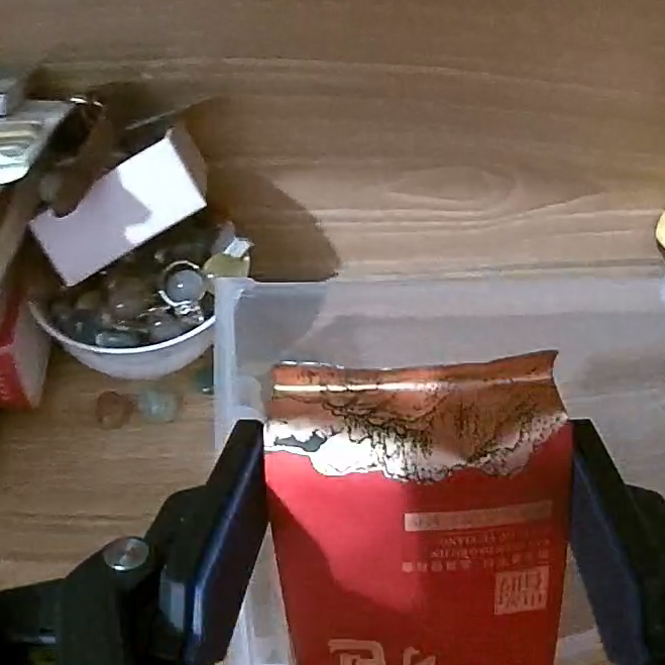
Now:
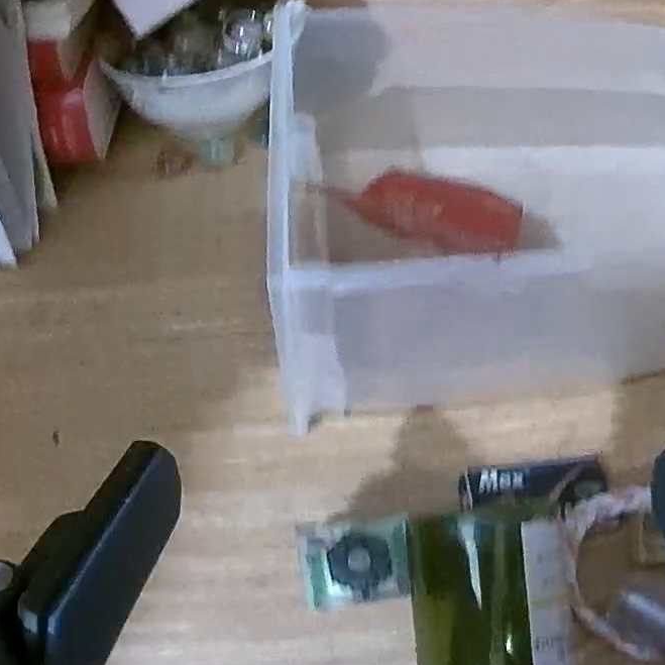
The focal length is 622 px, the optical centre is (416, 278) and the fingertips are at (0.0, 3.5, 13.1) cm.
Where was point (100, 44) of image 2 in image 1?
[28, 283]
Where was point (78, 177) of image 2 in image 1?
[13, 417]
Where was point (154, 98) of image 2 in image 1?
[89, 355]
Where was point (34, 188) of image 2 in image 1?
out of view
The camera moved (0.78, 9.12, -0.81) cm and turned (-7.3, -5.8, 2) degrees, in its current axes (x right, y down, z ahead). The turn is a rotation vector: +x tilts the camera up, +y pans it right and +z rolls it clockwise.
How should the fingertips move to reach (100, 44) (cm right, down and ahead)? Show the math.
In image 1: (28, 283)
Lens distortion: too large to triangulate
Depth by eye ≈ 26.2 cm
Right of the camera ≈ -15.6 cm
Down from the camera ≈ -11.5 cm
Offset = (right, down, depth) - fingertips = (-15.6, -11.5, 26.2) - (0.0, 3.5, 13.1) = (-15.6, -15.0, 13.1) cm
Would the fingertips close on that exact spot? no
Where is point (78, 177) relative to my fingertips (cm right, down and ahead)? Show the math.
In image 1: (13, 417)
Lens distortion: too large to triangulate
Depth by eye ≈ 28.7 cm
Right of the camera ≈ -17.7 cm
Down from the camera ≈ -5.3 cm
Offset = (right, down, depth) - fingertips = (-17.7, -5.3, 28.7) - (0.0, 3.5, 13.1) = (-17.7, -8.8, 15.6) cm
Would the fingertips close on that exact spot? no
